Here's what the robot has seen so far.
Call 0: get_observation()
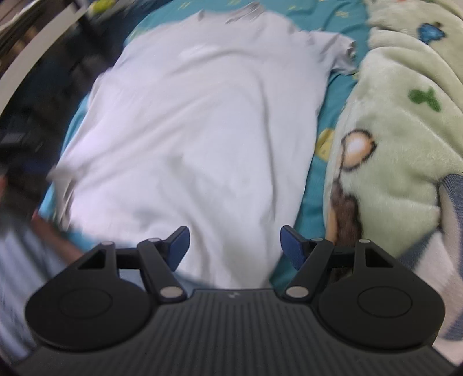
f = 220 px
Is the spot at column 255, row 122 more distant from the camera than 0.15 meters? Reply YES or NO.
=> YES.
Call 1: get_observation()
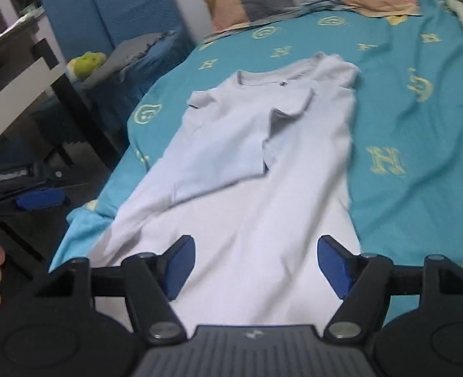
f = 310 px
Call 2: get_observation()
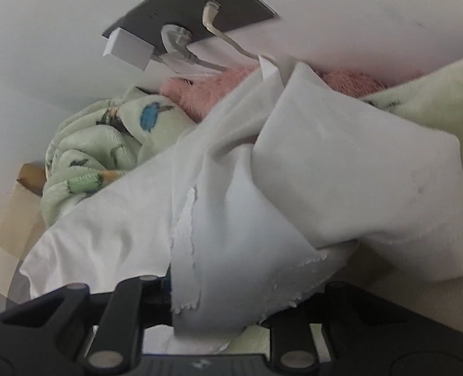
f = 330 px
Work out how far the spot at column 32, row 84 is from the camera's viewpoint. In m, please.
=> 0.895 meters.
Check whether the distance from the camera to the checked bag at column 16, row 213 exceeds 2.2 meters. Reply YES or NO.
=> NO.
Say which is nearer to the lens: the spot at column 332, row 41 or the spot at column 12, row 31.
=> The spot at column 332, row 41.
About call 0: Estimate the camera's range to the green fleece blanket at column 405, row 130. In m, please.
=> 0.157 meters.
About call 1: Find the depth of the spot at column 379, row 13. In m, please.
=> 0.712 meters.
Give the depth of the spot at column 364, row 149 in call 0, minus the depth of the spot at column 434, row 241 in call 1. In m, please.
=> -0.073 meters.
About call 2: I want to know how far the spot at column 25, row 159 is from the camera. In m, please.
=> 1.121 meters.
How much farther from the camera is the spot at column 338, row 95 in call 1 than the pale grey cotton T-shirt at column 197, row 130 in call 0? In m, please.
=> 0.102 meters.
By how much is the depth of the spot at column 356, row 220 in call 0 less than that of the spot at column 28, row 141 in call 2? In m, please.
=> 0.952 meters.
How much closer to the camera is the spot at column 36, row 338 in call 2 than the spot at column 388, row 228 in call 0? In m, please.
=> 0.084 meters.
